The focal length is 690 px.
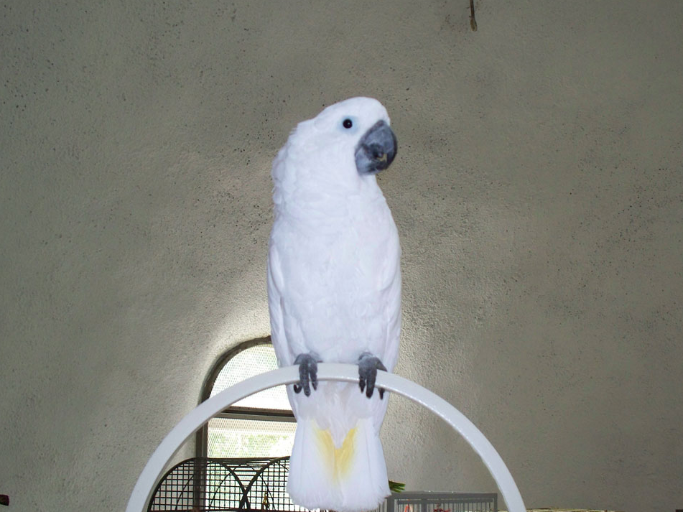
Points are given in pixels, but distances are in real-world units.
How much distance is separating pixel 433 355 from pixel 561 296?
0.96 metres

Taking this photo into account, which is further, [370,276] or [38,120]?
[38,120]

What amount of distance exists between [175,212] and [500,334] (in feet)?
7.43

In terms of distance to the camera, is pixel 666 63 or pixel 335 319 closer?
pixel 335 319

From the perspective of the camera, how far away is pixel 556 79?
438cm

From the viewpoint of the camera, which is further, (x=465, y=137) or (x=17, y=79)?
(x=465, y=137)

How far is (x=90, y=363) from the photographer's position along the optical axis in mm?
3892

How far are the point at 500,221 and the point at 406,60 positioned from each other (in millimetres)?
1209

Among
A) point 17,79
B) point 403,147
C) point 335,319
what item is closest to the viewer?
point 335,319

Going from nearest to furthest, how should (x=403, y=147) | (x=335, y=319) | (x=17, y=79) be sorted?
1. (x=335, y=319)
2. (x=17, y=79)
3. (x=403, y=147)

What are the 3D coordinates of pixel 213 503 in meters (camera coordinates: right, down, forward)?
(-0.76, 1.48, 4.08)

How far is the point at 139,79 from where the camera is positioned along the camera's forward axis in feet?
12.6

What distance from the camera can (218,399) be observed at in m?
1.08

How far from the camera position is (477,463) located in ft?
15.0

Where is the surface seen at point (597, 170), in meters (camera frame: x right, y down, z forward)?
(1.70, -0.56, 4.56)

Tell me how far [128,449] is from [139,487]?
3.18 metres

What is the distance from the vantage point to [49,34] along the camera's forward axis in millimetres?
3647

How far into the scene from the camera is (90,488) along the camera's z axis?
3.84 metres

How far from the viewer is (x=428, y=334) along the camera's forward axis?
4.54 m

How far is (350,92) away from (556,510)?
8.69 feet

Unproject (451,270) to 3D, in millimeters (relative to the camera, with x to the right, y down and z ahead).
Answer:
(729, 96, 4556)

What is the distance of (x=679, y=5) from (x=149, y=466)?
461cm

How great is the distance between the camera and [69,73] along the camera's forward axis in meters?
3.70
